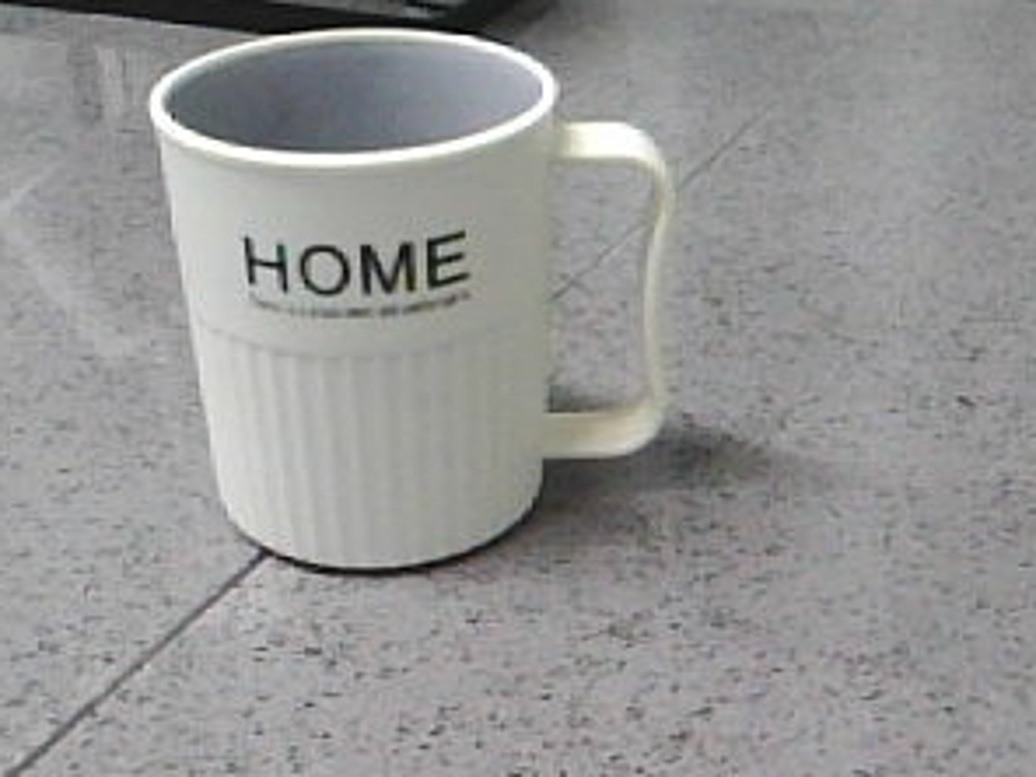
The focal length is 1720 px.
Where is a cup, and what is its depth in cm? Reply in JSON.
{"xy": [358, 169], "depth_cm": 32.2}
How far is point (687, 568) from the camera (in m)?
0.38
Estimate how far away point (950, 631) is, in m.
0.36
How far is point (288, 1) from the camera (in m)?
0.72
